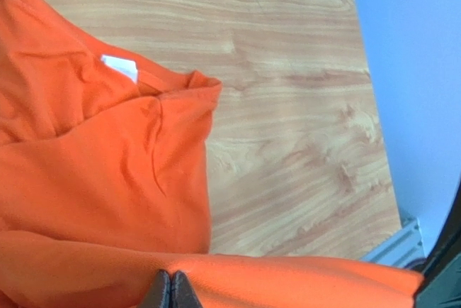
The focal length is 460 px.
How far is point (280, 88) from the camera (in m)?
0.549
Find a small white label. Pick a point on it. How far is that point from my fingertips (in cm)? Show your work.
Where the fingertips would meet: at (170, 282), depth ≈ 14.9 cm
Small white label: at (117, 63), depth ≈ 37.2 cm
Forward = object depth - fingertip depth = 37.2 - 14.9 = 22.3 cm
Right of the fingertips ≈ -4.4 cm
Down from the fingertips ≈ -14.8 cm
Distance = √(forward² + right² + down²) = √(22.3² + (-4.4)² + (-14.8)²) = 27.1 cm
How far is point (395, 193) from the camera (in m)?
0.806
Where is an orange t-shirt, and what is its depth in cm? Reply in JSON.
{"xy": [83, 185], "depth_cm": 33.3}
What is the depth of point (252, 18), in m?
0.526
